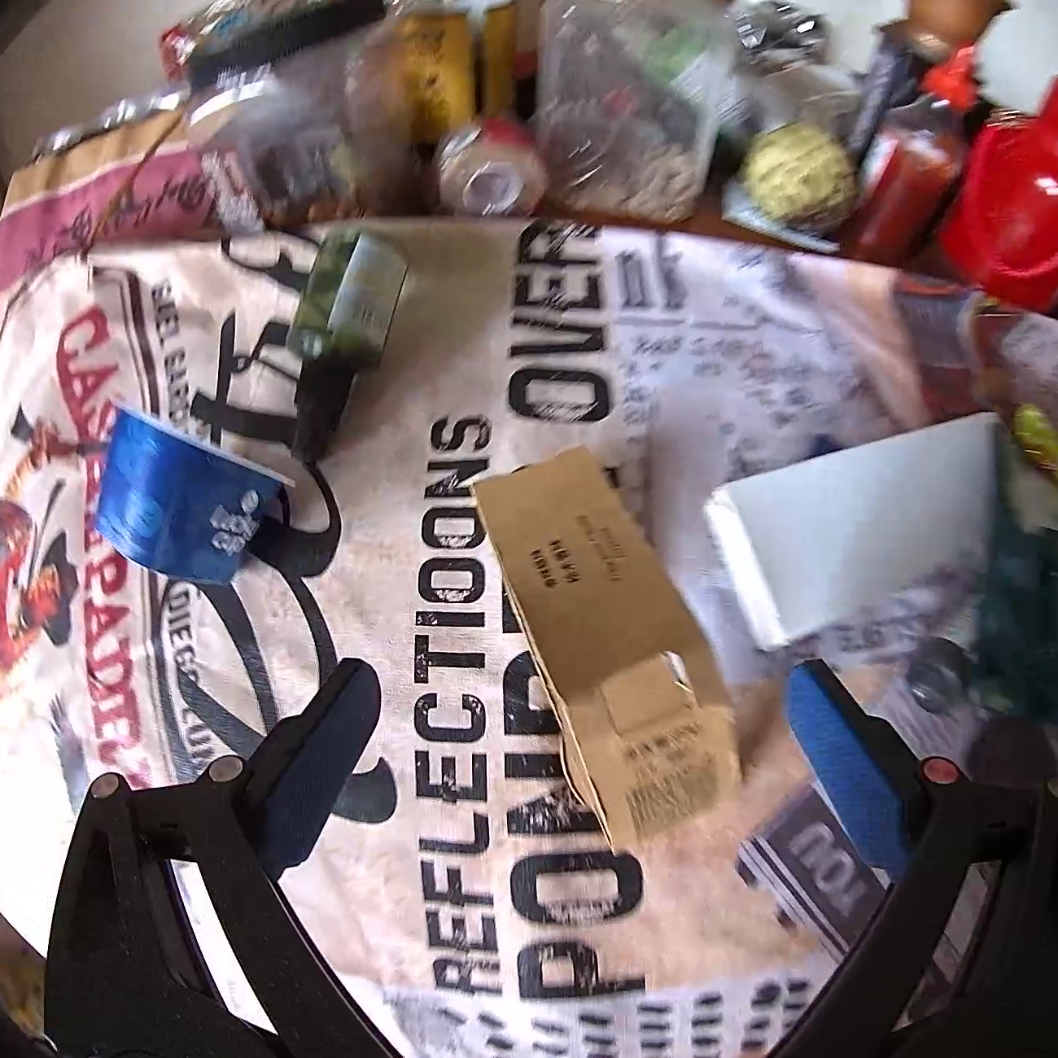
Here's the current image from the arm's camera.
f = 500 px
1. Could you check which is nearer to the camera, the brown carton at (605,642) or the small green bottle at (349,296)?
the brown carton
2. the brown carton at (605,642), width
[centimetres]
3.9 centimetres
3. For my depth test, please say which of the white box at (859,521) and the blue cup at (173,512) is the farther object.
the white box
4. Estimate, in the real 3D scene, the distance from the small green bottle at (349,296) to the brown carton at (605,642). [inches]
5.8 inches
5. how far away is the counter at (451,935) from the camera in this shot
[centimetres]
11.4 centimetres
